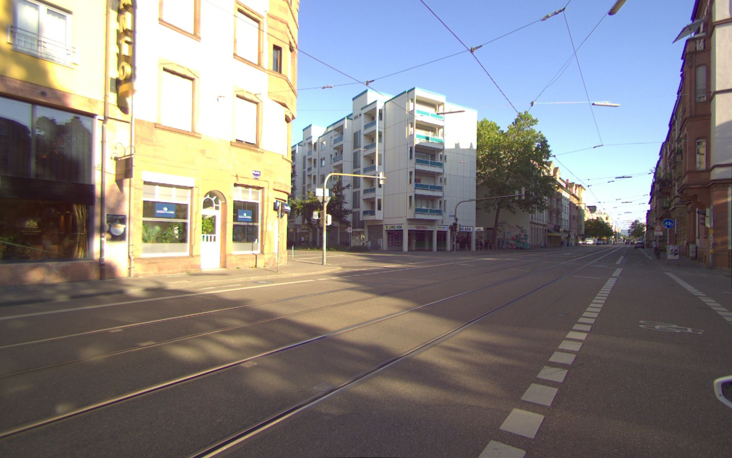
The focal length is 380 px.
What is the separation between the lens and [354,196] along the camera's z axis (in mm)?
53727

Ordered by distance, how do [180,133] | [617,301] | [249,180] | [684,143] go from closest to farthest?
[617,301] → [180,133] → [249,180] → [684,143]

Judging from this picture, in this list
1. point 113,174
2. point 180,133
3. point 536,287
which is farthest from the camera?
point 180,133

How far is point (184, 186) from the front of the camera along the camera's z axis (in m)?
14.4

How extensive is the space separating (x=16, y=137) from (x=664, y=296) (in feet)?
57.8

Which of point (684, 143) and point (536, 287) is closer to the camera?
point (536, 287)

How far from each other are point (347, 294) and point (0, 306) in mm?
7206

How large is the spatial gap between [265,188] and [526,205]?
46655 millimetres

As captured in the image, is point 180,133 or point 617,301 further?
point 180,133

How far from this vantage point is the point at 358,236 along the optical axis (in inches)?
1819

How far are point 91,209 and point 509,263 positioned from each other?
61.7ft

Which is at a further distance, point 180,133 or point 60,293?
point 180,133

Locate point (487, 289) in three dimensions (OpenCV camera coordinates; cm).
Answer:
(335, 157, 1057)

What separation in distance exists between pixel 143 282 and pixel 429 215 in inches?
1514

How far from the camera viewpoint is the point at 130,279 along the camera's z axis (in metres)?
11.1

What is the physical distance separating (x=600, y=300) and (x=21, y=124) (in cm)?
1580

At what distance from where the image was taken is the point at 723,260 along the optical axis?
21.0m

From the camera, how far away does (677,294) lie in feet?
32.4

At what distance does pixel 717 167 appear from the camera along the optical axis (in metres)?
21.3

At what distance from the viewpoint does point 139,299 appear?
8.33m

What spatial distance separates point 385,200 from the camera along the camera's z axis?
47.5m

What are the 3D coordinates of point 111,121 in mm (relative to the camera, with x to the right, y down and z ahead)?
(-8185, -3368, 11924)

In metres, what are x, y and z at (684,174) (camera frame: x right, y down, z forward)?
(19.60, -3.44, 23.33)
